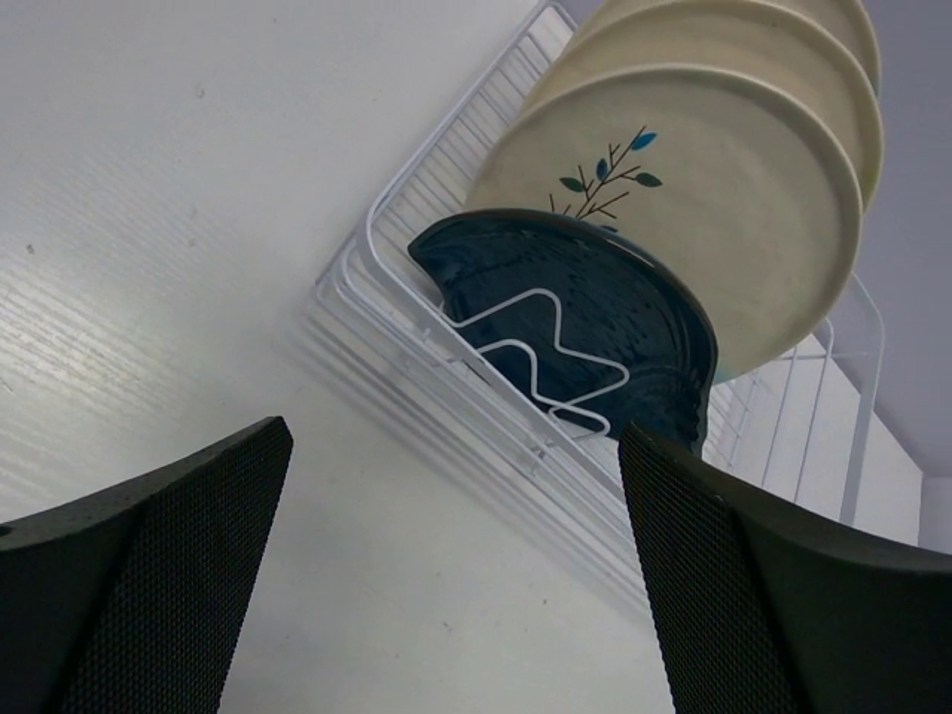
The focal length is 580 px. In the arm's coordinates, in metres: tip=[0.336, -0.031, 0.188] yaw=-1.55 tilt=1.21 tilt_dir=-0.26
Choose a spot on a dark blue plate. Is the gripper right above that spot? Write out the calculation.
Dark blue plate: at (629, 313)
Spot straight below the gripper: (252, 462)
Offset right in the image ~ 0.140 m
Offset up in the image ~ 0.074 m
Image right, in the arm's axes = (cos(yaw), sin(yaw)) = (cos(-1.55), sin(-1.55)) = (0.021, -1.000)
Image up, in the arm's axes = (-sin(yaw), cos(yaw)) = (1.000, 0.021)
Move = offset right * image right + offset up * image up = 0.140 * (0.021, -1.000) + 0.074 * (1.000, 0.021) = (0.077, -0.138) m
Goal = tip + move = (0.336, -0.031) + (0.077, -0.138) = (0.413, -0.169) m
Length of the move = sqrt(0.077**2 + (-0.138)**2) = 0.158 m
Lined up (within 0.02 m)? 0.158 >= 0.02, so no
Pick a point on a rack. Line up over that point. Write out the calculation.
Rack: at (372, 286)
Spot straight below the gripper: (252, 462)
Offset right in the image ~ 0.058 m
Offset up in the image ~ 0.105 m
Image right, in the arm's axes = (cos(yaw), sin(yaw)) = (cos(-1.55), sin(-1.55)) = (0.021, -1.000)
Image up, in the arm's axes = (-sin(yaw), cos(yaw)) = (1.000, 0.021)
Move = offset right * image right + offset up * image up = 0.058 * (0.021, -1.000) + 0.105 * (1.000, 0.021) = (0.106, -0.056) m
Goal = tip + move = (0.336, -0.031) + (0.106, -0.056) = (0.442, -0.087) m
Length of the move = sqrt(0.106**2 + (-0.056)**2) = 0.120 m
Already lined up (within 0.02 m)? 0.120 >= 0.02, so no
